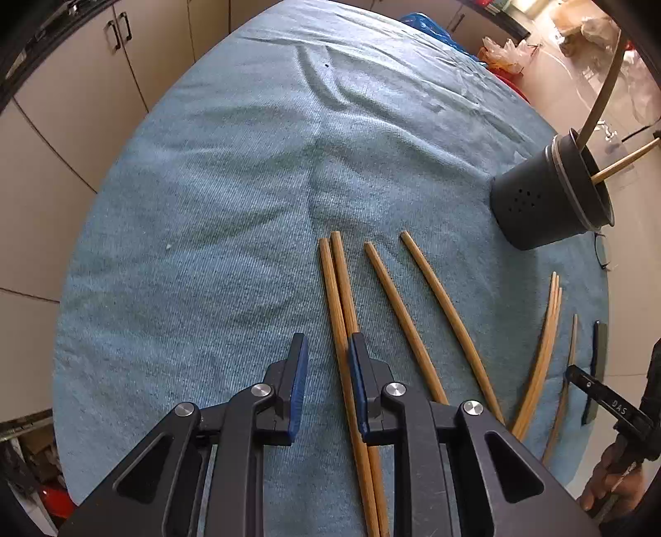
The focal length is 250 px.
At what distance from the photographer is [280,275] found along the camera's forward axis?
0.438ft

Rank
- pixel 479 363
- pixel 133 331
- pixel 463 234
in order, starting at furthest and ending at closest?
pixel 463 234, pixel 479 363, pixel 133 331

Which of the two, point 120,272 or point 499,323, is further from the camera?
point 499,323

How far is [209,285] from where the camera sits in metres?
0.12

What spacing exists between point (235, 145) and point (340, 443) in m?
0.19

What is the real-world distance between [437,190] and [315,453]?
0.19 m

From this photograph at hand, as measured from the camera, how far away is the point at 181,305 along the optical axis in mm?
118

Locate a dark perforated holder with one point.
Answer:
(550,198)

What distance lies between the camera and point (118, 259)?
0.11m

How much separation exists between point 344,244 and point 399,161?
0.08 m

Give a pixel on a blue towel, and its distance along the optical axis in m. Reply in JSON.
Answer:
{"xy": [207, 248], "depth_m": 0.128}

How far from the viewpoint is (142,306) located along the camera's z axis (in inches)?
4.38

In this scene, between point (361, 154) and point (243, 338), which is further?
point (361, 154)

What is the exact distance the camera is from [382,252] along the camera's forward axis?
0.491 feet

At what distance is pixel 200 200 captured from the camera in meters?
0.13

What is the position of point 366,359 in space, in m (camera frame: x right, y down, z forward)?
(0.015, 0.032, 0.093)

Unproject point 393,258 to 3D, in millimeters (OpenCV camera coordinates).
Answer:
(39, -10, 151)

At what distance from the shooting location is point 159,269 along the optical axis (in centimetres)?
11.7

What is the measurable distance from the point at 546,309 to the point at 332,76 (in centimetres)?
30.2
